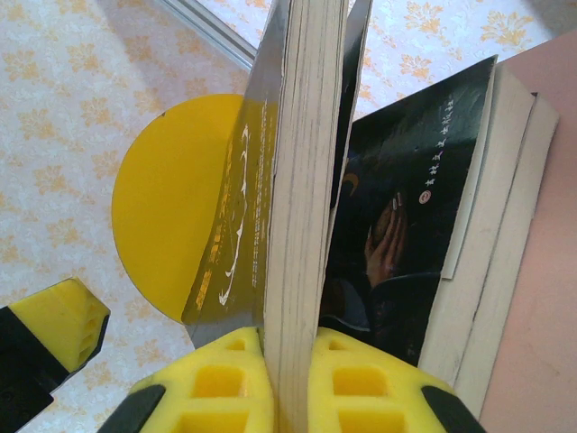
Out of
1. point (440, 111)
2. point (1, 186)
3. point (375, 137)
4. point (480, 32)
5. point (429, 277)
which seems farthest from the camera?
point (1, 186)

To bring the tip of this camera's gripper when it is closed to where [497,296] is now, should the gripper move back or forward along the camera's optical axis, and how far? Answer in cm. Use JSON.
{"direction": "forward", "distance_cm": 1.9}

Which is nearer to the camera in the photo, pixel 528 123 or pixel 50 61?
pixel 528 123

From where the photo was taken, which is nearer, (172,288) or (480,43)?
(172,288)

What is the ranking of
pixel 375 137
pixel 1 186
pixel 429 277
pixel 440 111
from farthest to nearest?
pixel 1 186
pixel 375 137
pixel 440 111
pixel 429 277

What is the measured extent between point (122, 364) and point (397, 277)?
2.360 ft

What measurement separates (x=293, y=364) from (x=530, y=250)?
0.312 feet

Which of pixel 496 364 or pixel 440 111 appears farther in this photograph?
pixel 440 111

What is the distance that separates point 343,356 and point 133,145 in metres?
0.240

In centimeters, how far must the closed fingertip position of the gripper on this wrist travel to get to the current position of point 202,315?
12.4

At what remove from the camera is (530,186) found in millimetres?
124

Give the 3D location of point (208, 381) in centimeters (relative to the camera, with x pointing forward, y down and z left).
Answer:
(7.1, 3.4, 1.7)

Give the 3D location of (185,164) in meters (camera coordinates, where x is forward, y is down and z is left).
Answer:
(0.276, -0.038, 0.084)

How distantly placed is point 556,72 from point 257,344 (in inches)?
6.57

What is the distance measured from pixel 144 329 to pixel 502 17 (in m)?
0.750

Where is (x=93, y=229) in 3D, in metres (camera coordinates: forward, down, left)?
(0.642, 0.029, 0.365)

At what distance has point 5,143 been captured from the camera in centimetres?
58.2

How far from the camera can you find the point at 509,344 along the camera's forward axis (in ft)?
0.361

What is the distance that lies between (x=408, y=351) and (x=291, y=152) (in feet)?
0.221

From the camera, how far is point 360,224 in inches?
6.00

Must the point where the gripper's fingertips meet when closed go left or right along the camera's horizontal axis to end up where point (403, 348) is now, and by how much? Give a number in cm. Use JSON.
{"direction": "right", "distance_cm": 3.2}

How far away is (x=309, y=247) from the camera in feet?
0.252

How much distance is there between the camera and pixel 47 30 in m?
0.593

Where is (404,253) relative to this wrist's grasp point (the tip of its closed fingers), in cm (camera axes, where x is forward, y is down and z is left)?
(2.8, -2.2, -3.8)

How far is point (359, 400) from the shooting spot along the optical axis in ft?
0.192

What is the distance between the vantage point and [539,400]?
0.096 meters

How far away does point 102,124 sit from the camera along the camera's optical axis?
635mm
